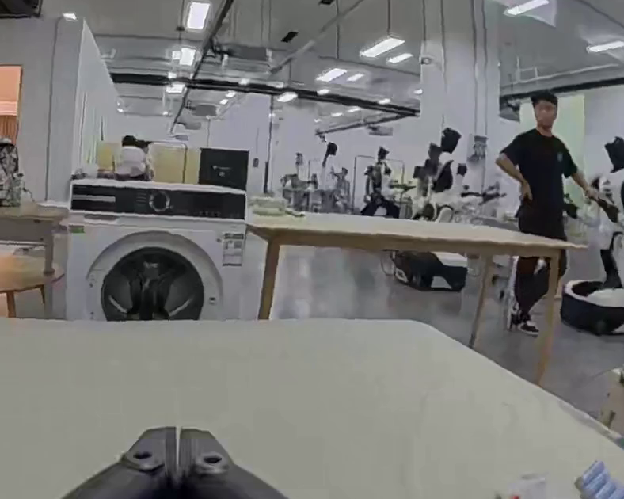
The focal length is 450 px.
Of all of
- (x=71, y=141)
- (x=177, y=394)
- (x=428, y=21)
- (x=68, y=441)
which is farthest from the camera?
(x=428, y=21)

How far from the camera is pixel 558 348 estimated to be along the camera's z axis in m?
2.902

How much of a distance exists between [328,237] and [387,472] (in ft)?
3.729

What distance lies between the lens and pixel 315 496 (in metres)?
0.450

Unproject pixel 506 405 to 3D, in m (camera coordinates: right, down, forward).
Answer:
(0.349, 0.260, 0.724)

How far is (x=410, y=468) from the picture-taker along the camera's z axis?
52.3 centimetres

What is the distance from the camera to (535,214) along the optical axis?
317.2 cm

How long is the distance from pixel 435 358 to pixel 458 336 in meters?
2.368

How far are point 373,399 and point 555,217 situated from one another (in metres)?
3.048

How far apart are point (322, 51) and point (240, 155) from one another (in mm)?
2779

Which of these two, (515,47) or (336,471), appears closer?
(336,471)

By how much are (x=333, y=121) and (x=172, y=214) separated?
747.2 centimetres

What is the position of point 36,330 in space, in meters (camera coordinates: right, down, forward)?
(-0.539, 0.170, 0.765)

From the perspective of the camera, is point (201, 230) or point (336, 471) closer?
point (336, 471)

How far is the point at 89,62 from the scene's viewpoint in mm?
6018

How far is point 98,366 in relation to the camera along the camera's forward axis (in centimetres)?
67.0

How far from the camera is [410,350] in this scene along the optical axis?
956mm

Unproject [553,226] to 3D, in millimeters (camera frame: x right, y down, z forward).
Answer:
(1839, -156, 3167)

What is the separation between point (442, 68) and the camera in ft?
21.411

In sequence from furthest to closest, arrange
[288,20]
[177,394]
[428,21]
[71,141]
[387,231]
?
1. [288,20]
2. [428,21]
3. [71,141]
4. [387,231]
5. [177,394]

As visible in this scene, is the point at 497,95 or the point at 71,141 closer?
the point at 71,141

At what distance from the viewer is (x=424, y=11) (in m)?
6.678

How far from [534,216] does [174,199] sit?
9.123 ft
